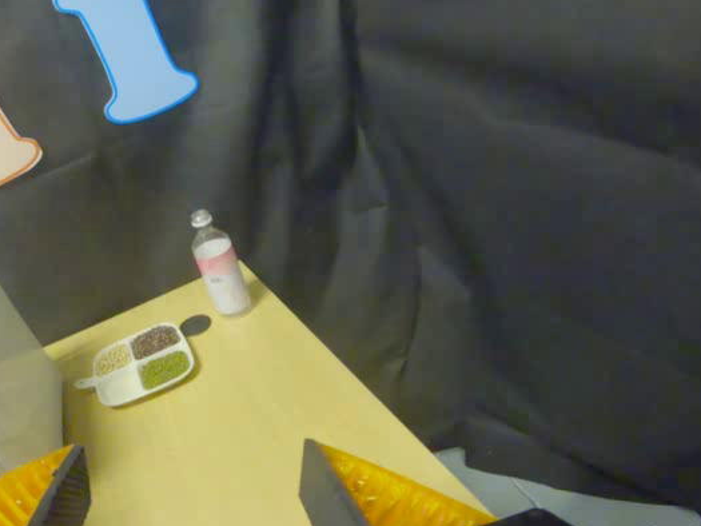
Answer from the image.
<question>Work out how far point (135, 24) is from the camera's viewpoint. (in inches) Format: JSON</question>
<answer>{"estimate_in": 20.0}</answer>
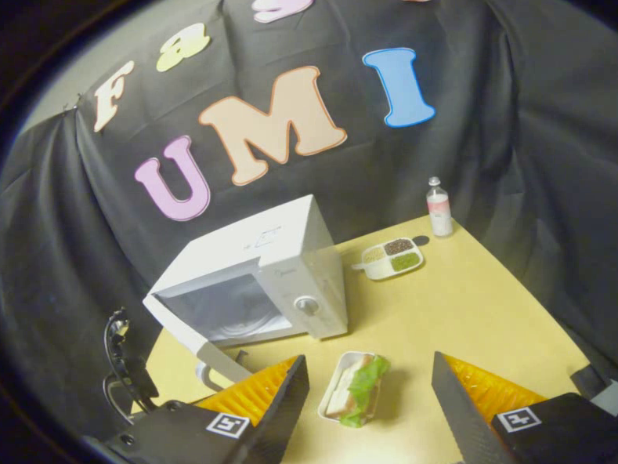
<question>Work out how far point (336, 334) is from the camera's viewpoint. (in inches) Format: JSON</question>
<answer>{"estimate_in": 19.3}</answer>
